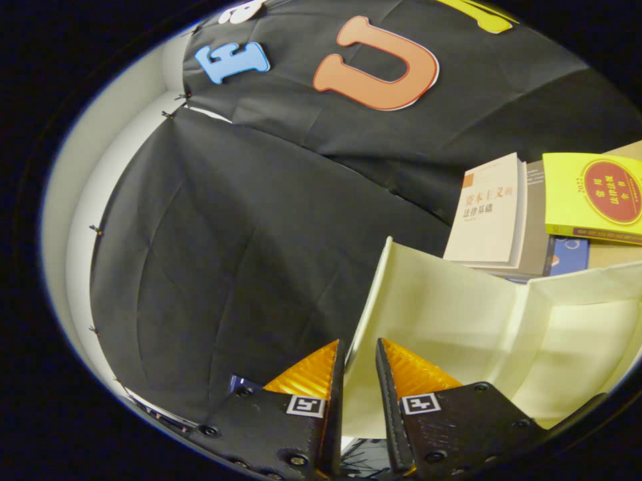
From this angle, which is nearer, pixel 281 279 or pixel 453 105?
pixel 453 105

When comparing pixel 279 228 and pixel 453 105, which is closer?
pixel 453 105

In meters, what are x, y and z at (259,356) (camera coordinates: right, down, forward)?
(-0.254, 0.479, 0.663)

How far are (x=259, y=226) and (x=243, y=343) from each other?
1.571 ft

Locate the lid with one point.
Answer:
(437, 300)

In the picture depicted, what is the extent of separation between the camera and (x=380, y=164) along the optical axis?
0.649 m

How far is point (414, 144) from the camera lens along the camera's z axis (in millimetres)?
499

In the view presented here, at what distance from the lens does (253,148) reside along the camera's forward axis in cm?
69.4

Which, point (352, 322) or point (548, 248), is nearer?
point (548, 248)

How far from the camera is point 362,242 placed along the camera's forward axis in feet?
2.338

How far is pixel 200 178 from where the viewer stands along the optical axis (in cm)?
68.4

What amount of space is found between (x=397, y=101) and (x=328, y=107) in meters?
0.209

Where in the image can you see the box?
(591,334)

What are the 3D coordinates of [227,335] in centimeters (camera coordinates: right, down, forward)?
(-35.9, 38.0, 65.2)

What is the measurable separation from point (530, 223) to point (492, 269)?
11.7 cm

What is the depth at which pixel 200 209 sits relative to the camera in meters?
0.681

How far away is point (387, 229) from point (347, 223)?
141 mm

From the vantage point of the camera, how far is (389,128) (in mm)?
491

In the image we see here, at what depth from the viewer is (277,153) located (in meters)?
0.696
